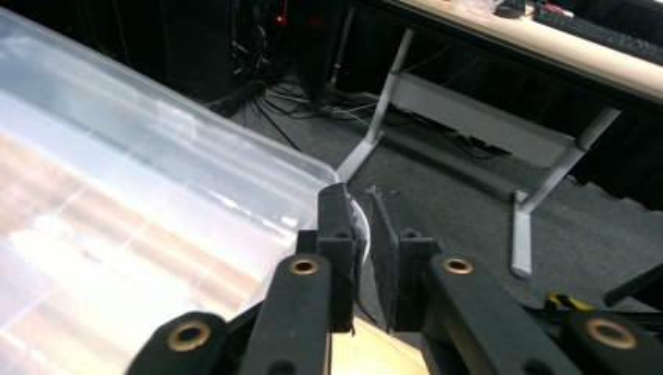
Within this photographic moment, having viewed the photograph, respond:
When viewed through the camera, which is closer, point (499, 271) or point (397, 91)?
point (499, 271)

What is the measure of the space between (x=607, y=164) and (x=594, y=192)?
168 mm

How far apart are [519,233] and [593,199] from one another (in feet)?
2.278

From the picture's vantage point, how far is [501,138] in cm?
138.7

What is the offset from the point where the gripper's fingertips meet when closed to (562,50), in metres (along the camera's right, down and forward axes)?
(0.534, -0.328, 0.679)

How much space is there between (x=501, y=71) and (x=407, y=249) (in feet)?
5.629

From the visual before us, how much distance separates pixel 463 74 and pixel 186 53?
1.230 meters

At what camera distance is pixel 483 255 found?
51.75 inches

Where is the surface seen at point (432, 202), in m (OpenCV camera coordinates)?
(0.439, 0.065, 1.471)

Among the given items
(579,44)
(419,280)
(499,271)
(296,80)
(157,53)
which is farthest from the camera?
(296,80)

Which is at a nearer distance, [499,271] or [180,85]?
[499,271]

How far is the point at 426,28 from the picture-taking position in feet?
2.517

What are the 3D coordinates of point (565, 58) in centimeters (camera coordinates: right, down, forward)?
(52.1, -28.7, 75.0)

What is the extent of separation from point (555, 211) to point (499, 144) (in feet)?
1.666

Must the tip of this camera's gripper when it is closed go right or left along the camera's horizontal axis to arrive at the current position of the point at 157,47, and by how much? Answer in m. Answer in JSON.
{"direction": "left", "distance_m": 0.725}

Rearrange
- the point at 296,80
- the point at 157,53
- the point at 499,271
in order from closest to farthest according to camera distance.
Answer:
1. the point at 499,271
2. the point at 157,53
3. the point at 296,80

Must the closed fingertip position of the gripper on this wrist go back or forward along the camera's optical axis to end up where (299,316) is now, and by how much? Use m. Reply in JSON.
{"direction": "back", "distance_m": 0.055}

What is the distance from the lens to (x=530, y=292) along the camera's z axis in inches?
48.62

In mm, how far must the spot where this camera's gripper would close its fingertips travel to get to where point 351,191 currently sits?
1301

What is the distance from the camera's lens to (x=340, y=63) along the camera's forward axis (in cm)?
185.4

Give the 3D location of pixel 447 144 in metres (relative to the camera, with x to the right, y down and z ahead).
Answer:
(0.629, -0.230, 1.824)

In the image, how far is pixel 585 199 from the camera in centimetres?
172.2

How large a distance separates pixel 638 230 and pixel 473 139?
2.897 ft

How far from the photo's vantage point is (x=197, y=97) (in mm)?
1580

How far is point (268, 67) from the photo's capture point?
5.834ft

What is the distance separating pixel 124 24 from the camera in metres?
1.210
